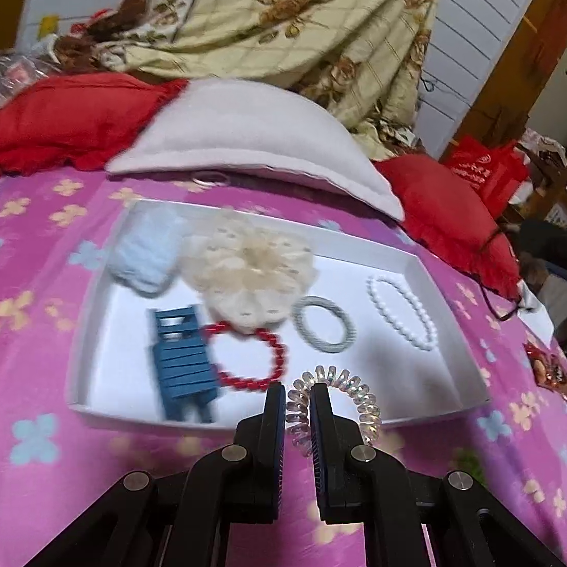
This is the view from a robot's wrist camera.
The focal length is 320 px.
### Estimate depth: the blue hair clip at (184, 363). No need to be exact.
I'd say 16 cm.

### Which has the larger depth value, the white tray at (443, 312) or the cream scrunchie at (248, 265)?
The more distant is the white tray.

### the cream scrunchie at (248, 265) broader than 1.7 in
Yes.

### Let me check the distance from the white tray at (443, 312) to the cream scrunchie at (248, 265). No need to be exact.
The distance is about 22 cm.

